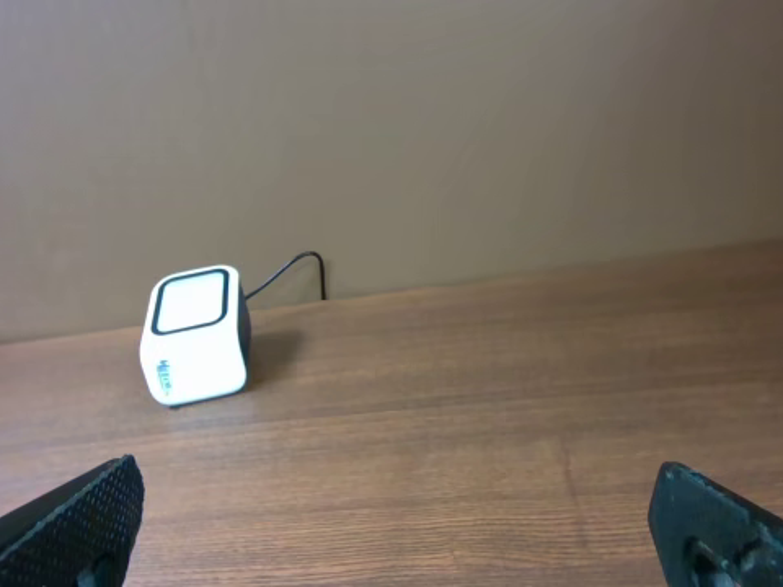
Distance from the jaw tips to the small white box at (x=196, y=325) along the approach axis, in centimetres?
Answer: 35.7 centimetres
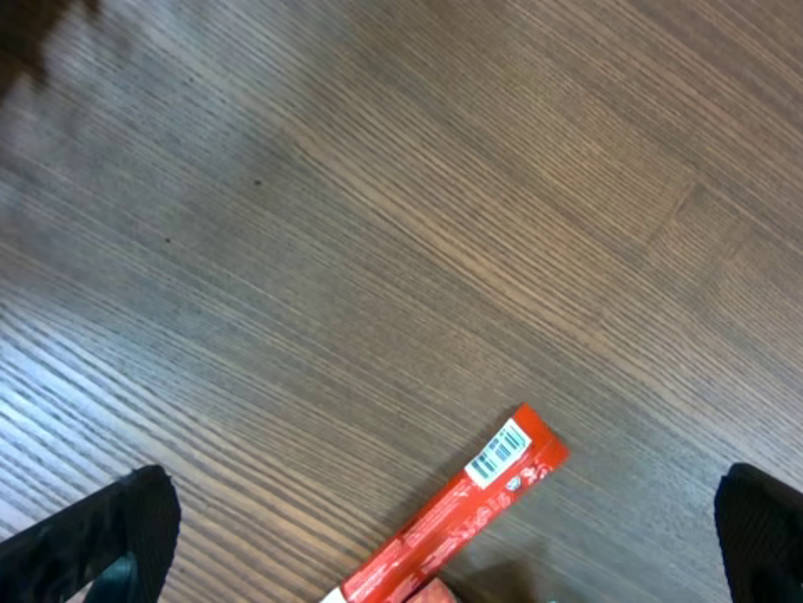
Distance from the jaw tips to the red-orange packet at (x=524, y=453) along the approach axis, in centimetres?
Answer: 13.0 centimetres
